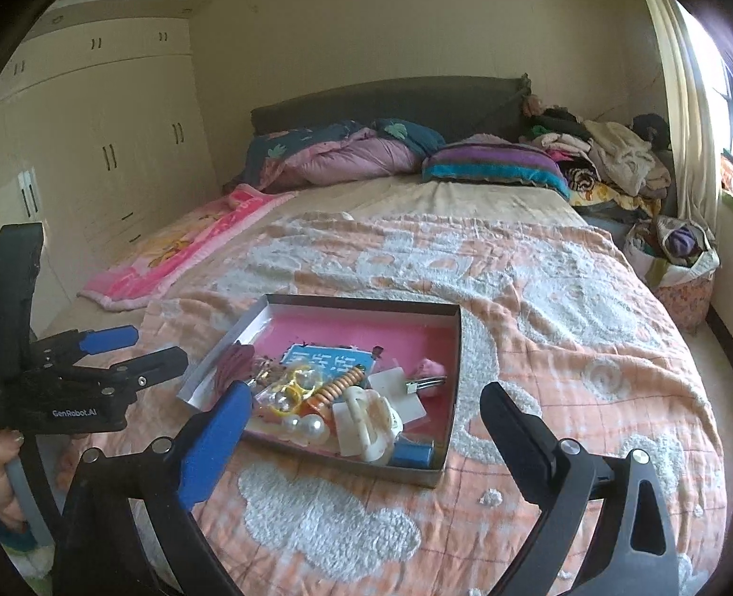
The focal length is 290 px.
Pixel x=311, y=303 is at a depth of 43.5 centimeters.
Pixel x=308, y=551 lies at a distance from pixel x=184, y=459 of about 20.5 centimeters.
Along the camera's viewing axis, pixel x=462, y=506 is 19.0 centimeters out.
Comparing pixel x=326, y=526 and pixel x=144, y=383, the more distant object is pixel x=326, y=526.
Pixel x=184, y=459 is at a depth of 6.1 centimeters.
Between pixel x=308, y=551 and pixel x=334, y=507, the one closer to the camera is pixel x=308, y=551.
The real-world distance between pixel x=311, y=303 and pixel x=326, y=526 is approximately 31.0 centimeters.
